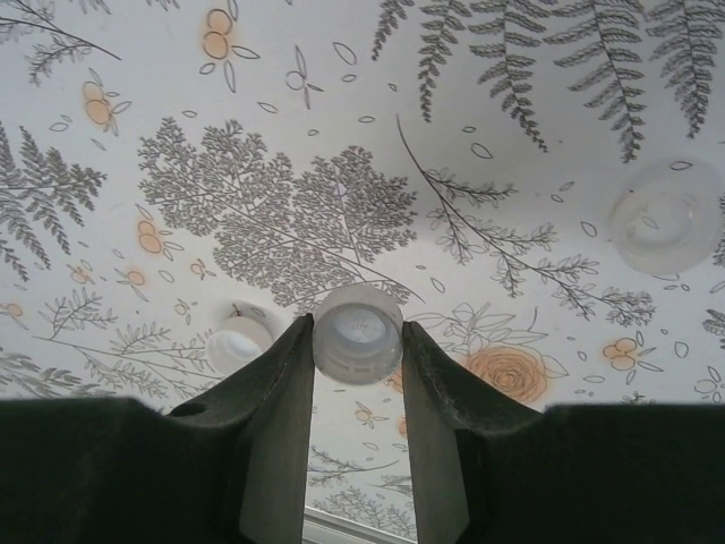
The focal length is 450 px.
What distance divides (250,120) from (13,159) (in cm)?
11.9

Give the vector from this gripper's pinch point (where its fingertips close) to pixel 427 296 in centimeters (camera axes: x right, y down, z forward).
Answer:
(2.9, -0.8, 4.7)

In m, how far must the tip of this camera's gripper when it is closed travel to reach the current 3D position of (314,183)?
0.065

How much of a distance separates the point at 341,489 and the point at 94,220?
20.6cm

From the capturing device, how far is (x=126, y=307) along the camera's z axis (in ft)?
0.762

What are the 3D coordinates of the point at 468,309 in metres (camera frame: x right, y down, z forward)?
(0.046, 0.017, 0.196)

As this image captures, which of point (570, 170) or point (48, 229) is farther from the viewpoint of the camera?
point (48, 229)

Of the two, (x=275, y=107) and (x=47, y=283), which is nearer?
(x=275, y=107)

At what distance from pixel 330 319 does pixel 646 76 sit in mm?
128

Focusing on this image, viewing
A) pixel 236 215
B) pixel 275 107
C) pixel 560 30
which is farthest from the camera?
pixel 236 215

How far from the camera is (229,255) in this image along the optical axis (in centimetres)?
20.5

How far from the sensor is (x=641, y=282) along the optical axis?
0.176 meters

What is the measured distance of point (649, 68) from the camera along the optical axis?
0.464 ft

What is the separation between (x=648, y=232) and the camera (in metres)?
0.166

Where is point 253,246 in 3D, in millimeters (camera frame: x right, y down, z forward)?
(-50, -11, 200)

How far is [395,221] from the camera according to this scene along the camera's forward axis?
0.598ft

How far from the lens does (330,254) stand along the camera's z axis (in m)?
0.195

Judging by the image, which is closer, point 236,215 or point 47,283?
point 236,215

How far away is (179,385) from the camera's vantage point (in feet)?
0.835

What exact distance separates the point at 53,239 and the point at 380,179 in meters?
0.167

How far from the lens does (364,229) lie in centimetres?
18.7

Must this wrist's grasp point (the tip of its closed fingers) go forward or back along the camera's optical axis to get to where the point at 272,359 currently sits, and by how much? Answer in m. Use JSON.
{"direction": "back", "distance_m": 0.046}

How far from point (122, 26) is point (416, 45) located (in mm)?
109

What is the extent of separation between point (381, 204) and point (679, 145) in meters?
0.106

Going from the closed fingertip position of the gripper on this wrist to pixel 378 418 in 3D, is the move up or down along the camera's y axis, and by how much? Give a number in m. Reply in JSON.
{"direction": "down", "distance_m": 0.061}

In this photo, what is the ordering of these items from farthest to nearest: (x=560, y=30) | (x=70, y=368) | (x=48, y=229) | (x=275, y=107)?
(x=70, y=368) > (x=48, y=229) > (x=275, y=107) > (x=560, y=30)

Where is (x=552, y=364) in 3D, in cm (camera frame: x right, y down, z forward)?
(8.5, 4.3, 20.2)
